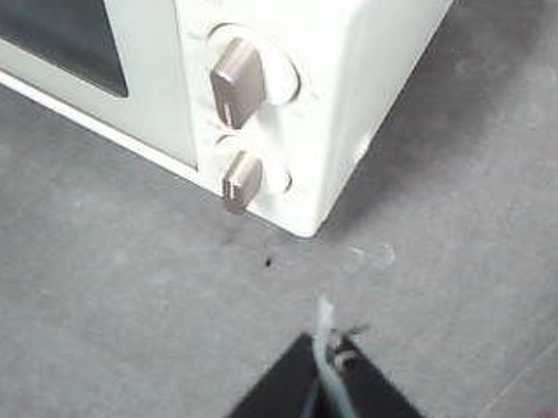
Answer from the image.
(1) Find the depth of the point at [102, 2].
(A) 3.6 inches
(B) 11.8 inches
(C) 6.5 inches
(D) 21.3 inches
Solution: (B) 11.8 inches
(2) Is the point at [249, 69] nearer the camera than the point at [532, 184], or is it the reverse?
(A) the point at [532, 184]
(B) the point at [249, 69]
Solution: (B) the point at [249, 69]
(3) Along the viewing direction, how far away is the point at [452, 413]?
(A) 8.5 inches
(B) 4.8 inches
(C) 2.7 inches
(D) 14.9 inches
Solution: (D) 14.9 inches
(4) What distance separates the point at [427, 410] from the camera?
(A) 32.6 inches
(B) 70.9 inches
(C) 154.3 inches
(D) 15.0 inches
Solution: (D) 15.0 inches
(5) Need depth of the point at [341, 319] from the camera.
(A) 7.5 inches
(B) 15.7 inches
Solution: (B) 15.7 inches
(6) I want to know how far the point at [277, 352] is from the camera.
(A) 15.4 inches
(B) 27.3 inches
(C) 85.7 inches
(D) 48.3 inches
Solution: (A) 15.4 inches
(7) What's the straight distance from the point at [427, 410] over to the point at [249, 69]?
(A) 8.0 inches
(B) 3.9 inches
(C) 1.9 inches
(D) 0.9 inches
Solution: (A) 8.0 inches
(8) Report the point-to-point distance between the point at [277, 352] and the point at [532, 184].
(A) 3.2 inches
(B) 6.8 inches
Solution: (B) 6.8 inches
